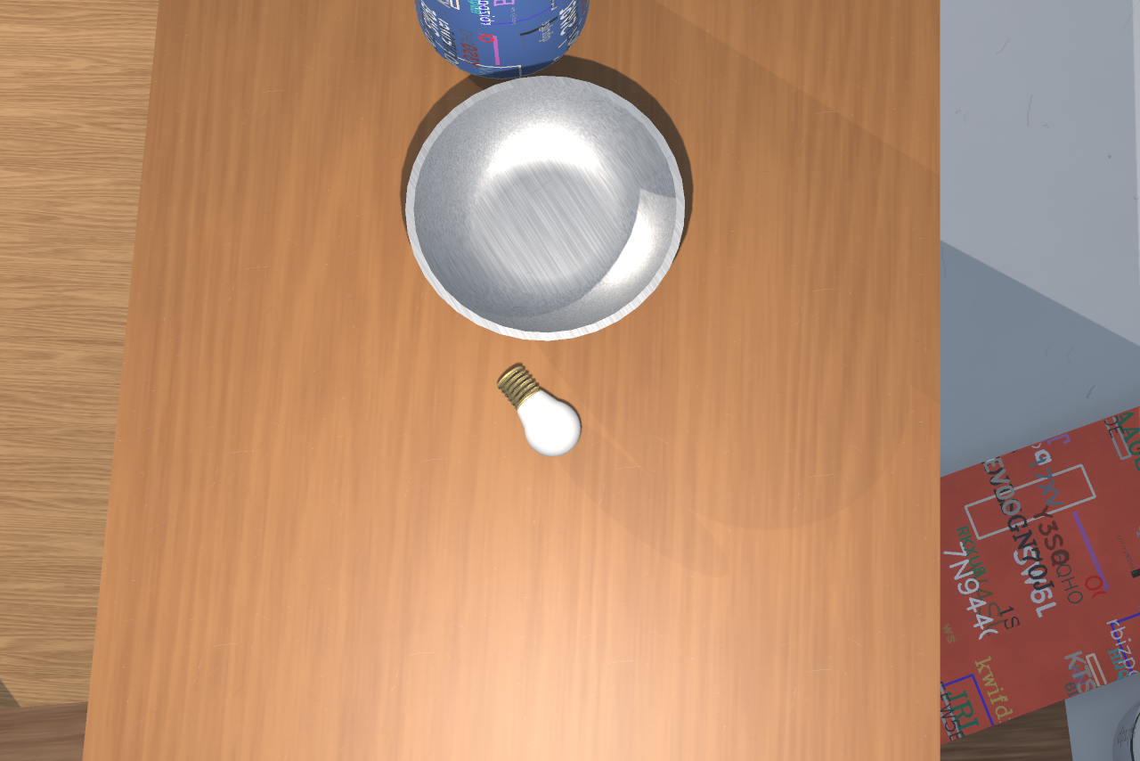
Find which of the bulb at pixel x=541, y=414 and pixel x=93, y=63 lies farther from the camera.
Pixel x=93, y=63
How far apart, point to point, are the bulb at pixel x=541, y=414 and the bowl at pixel x=545, y=208?
8.3 centimeters
Give me the direct distance from pixel x=335, y=344 to pixel x=256, y=90.
10.5 centimeters
